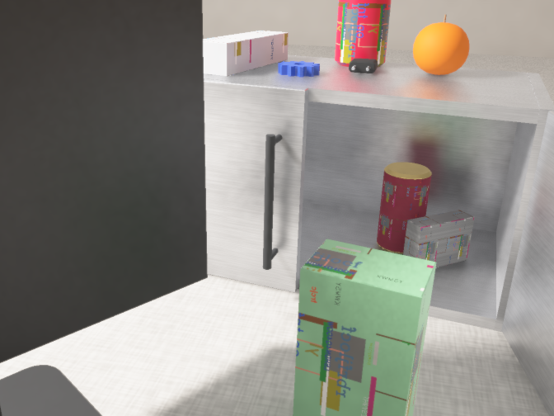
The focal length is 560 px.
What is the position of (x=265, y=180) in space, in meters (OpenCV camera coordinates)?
(-0.013, -0.032, 0.654)

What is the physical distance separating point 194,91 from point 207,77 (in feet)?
0.654

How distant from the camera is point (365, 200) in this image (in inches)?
37.81

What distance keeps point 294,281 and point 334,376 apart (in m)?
0.279

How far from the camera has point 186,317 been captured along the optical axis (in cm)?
68.0

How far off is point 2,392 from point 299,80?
1.543 feet

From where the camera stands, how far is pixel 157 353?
2.010 feet

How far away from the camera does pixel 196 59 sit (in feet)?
1.642

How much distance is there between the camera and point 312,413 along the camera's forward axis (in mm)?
478

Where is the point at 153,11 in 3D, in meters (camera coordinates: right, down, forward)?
(-0.100, -0.160, 0.457)

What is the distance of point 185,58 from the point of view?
492 mm

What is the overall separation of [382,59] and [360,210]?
0.271 metres

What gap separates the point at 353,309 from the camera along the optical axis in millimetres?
426

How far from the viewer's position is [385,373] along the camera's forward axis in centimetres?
43.4

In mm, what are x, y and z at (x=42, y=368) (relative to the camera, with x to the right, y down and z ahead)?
(-238, 163, 568)

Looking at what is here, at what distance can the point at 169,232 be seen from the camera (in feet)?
1.758

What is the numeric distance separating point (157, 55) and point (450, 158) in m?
0.561
